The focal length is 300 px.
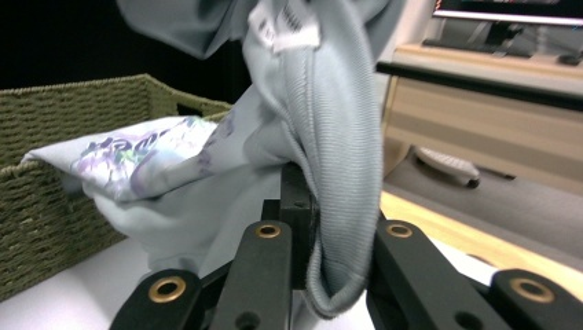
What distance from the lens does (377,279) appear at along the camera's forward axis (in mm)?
75

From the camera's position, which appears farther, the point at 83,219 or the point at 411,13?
the point at 411,13

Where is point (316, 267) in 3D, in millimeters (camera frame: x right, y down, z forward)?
(7, 28, 82)

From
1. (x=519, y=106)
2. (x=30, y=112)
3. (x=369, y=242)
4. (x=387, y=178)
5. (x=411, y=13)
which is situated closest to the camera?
(x=369, y=242)

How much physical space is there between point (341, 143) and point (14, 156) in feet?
1.82

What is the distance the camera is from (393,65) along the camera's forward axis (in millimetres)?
1078

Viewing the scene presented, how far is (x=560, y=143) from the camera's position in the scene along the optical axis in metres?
1.11

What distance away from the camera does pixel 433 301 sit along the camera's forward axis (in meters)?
0.05

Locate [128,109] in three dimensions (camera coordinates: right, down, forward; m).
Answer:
(-0.297, -0.104, 0.546)

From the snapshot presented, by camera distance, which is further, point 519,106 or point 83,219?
point 519,106

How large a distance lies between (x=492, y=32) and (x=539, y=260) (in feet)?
5.11

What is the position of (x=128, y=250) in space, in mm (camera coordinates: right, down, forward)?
(-179, 94, 328)

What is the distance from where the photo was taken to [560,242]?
1.37 meters

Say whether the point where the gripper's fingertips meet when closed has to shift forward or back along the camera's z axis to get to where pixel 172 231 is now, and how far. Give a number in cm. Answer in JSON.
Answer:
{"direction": "forward", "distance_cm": 6.6}

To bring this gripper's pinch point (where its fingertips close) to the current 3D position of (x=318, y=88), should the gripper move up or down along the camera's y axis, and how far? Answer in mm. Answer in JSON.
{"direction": "up", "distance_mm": 30}

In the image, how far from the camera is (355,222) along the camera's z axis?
0.257 ft

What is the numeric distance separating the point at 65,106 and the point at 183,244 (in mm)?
434

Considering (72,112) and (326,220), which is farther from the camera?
(72,112)

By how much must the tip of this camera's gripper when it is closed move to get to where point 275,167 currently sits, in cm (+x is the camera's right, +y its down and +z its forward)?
(-1.5, -0.8, 1.1)

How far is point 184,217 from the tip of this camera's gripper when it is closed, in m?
0.10

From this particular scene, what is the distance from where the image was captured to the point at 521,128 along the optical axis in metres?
1.17

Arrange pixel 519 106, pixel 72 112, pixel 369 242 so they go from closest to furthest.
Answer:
pixel 369 242, pixel 72 112, pixel 519 106

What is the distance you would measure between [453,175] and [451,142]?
613 millimetres

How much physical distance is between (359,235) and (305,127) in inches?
1.31

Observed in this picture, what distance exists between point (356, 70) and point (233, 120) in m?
0.07

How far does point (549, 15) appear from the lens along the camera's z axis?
132.1 cm

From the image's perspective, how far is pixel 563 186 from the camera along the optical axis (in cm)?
115.4
